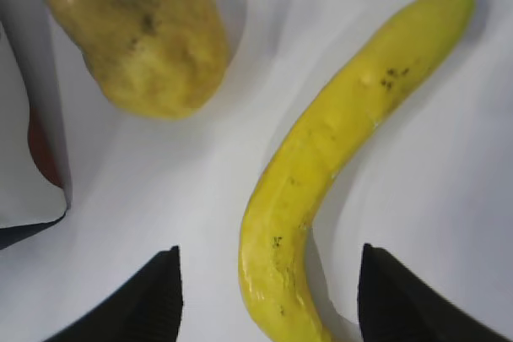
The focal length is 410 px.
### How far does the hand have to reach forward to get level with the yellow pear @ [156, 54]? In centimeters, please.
8.8 cm.

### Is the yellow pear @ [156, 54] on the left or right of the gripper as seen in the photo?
Left.

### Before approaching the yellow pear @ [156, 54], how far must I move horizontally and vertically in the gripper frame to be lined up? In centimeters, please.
Left by 4.6 cm and up by 5.1 cm.

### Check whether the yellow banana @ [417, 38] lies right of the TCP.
Yes.

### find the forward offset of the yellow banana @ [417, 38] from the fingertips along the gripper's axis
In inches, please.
4.0 in.

